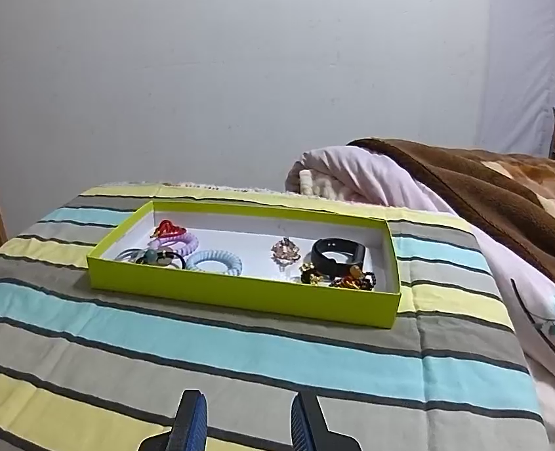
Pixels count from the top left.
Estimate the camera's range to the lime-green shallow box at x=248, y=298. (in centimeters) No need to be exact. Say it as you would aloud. thirty-two centimetres
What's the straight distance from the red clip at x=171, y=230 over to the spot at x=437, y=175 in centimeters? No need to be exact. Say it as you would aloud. fifty-two centimetres
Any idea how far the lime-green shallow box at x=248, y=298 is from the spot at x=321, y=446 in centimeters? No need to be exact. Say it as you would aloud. twenty-four centimetres
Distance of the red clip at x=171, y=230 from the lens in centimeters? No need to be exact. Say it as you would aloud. forty-four centimetres
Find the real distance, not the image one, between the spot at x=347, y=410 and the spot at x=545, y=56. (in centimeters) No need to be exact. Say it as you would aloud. two hundred thirty-eight centimetres
